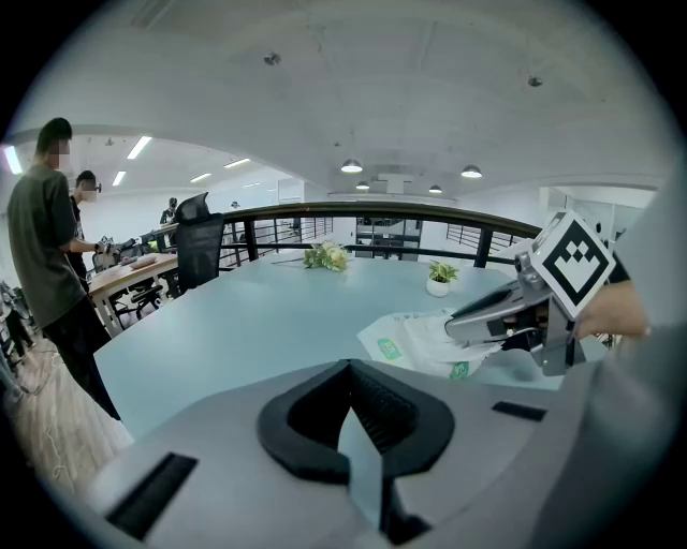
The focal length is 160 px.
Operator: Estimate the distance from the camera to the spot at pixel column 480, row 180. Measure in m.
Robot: roughly 4.11 m
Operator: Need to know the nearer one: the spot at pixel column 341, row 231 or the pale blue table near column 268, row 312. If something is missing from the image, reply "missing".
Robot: the pale blue table near column 268, row 312
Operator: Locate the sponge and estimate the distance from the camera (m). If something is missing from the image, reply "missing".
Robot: missing
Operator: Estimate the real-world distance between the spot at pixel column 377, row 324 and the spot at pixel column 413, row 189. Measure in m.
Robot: roughly 7.15 m
